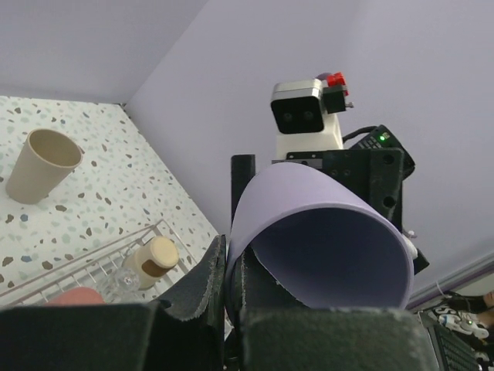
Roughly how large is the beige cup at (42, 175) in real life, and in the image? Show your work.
True size ≈ 14.1 cm
Opposite edges: (30, 203), (61, 133)
Size in the image = sqrt((61 - 30)^2 + (203 - 133)^2) = 77 px
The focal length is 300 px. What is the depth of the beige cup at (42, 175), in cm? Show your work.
Distance from the camera = focal length * true size / size in the image = 300 * 14.1 / 77 = 54.9 cm
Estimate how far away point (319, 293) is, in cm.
15.5
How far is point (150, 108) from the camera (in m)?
1.017
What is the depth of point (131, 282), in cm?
47.7
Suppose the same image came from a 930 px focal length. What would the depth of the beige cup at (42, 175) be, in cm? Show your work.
Distance from the camera = focal length * true size / size in the image = 930 * 14.1 / 77 = 170.3 cm
